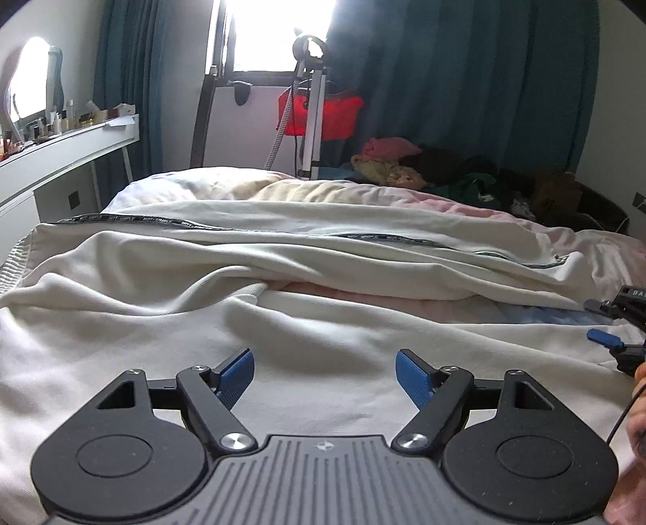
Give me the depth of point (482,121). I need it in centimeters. Point (482,121) sits about 138 cm away.
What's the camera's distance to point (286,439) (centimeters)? Approximately 6 cm.
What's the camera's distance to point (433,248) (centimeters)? 41 cm from the camera.
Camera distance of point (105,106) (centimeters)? It's about 123 cm away.
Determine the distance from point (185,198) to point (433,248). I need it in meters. Somewhere around 0.40 m.
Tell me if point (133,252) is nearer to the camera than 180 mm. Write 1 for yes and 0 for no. 0
